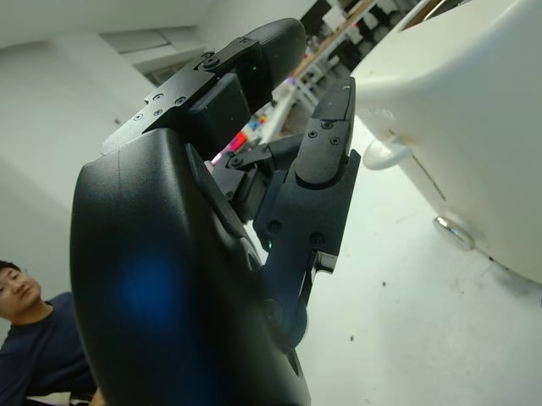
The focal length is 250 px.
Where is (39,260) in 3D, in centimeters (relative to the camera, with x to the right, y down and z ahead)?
(-131.0, 37.6, 144.9)

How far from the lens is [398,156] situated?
0.142m

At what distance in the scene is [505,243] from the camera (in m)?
0.147

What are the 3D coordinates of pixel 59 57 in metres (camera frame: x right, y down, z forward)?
(-1.780, -1.203, 2.153)

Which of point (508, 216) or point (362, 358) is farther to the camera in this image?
point (362, 358)

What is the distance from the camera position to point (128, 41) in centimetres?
295.9

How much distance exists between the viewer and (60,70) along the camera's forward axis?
2101 mm

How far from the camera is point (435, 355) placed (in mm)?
172

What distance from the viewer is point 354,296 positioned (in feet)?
0.854

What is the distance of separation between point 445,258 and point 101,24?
3.483m

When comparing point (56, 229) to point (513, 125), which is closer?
point (513, 125)

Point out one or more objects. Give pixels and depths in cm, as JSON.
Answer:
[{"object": "small knob", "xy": [456, 233], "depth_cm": 16.7}]

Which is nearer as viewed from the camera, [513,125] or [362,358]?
[513,125]

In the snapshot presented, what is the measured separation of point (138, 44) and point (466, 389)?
12.658 ft

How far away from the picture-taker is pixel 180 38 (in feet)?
12.183

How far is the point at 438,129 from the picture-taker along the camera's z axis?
117mm

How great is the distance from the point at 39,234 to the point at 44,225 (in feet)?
0.199

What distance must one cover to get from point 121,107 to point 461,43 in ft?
8.941
